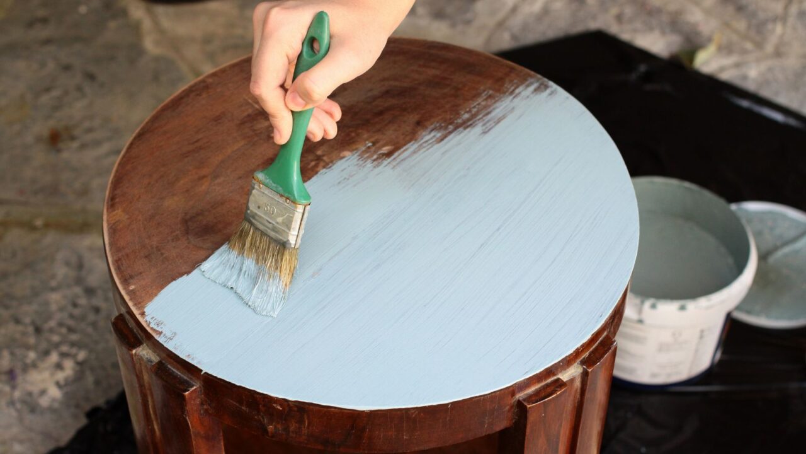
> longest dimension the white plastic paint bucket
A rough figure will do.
18 cm
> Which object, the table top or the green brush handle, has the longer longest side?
the table top
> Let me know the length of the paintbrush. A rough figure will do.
20 cm
